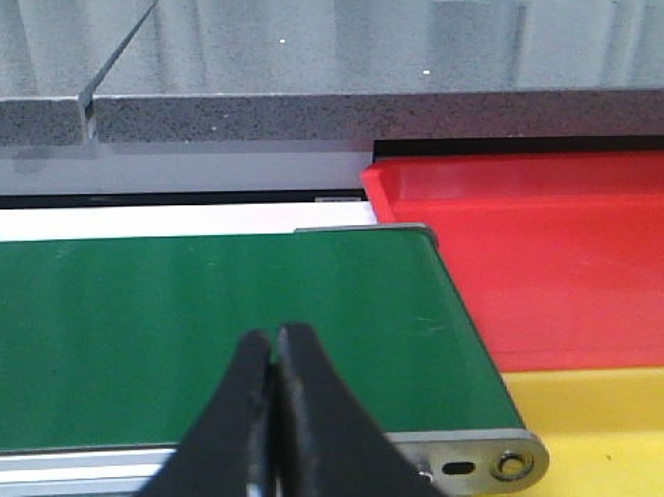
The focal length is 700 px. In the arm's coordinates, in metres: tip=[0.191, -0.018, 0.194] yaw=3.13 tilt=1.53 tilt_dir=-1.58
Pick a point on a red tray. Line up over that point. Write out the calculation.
Red tray: pixel (586, 258)
Where the gripper would land: below the picture
Offset right in the picture: about 0.213 m
Offset up in the picture: about 0.336 m
Picture right, in the arm's axes = (cos(yaw), sin(yaw)) = (cos(3.13), sin(3.13)) = (-1.000, 0.012)
Picture up, in the arm's axes = (-sin(yaw), cos(yaw)) = (-0.012, -1.000)
Move = offset right * picture right + offset up * picture up = 0.213 * (-1.000, 0.012) + 0.336 * (-0.012, -1.000) = (-0.217, -0.333) m
New position = tip + move = (0.191, -0.018) + (-0.217, -0.333) = (-0.026, -0.351) m
Length of the move = sqrt((-0.217)^2 + (-0.333)^2) = 0.397 m
Lined up before the move (within 0.02 m)? 0.397 >= 0.02, so no
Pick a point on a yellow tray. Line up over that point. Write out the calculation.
Yellow tray: pixel (633, 438)
Where the gripper would land: below the picture
Offset right in the picture: about 0.170 m
Offset up in the picture: about 0.172 m
Picture right, in the arm's axes = (cos(yaw), sin(yaw)) = (cos(3.13), sin(3.13)) = (-1.000, 0.012)
Picture up, in the arm's axes = (-sin(yaw), cos(yaw)) = (-0.012, -1.000)
Move = offset right * picture right + offset up * picture up = 0.170 * (-1.000, 0.012) + 0.172 * (-0.012, -1.000) = (-0.172, -0.170) m
New position = tip + move = (0.191, -0.018) + (-0.172, -0.170) = (0.019, -0.188) m
Length of the move = sqrt((-0.172)^2 + (-0.170)^2) = 0.242 m
Lined up before the move (within 0.02 m)? 0.242 >= 0.02, so no
